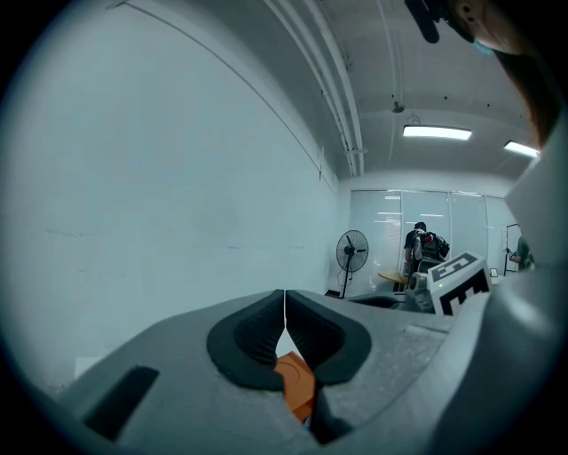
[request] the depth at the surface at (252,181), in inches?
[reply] 31.0 inches or so.
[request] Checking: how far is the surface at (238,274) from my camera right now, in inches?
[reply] 28.1 inches or so.
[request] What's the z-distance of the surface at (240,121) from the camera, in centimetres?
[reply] It's roughly 65.6 centimetres from the lens.
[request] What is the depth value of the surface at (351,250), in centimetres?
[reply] Its depth is about 223.4 centimetres.
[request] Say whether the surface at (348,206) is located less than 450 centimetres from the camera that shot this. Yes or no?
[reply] yes
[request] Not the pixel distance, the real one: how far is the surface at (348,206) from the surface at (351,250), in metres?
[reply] Close to 0.982 metres.
